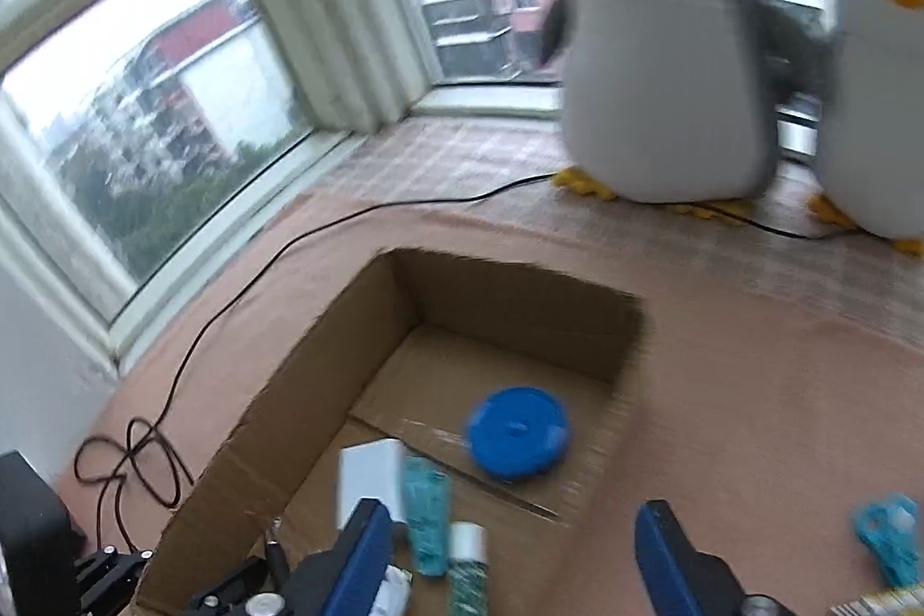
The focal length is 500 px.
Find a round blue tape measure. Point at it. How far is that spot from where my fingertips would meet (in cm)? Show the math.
Where the fingertips would meet: at (515, 516), depth: about 12.9 cm
Round blue tape measure: at (519, 433), depth: about 24.1 cm
Forward = object depth - fingertip depth = 24.1 - 12.9 = 11.2 cm
Right of the fingertips: about 0.3 cm
Down from the fingertips: about -1.0 cm
Total distance = sqrt(forward^2 + right^2 + down^2) = sqrt(11.2^2 + 0.3^2 + (-1.0)^2) = 11.2 cm
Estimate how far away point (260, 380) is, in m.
0.340
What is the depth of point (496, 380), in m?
0.283
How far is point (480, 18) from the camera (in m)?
0.444
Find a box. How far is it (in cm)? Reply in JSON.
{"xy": [426, 331], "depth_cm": 31.7}
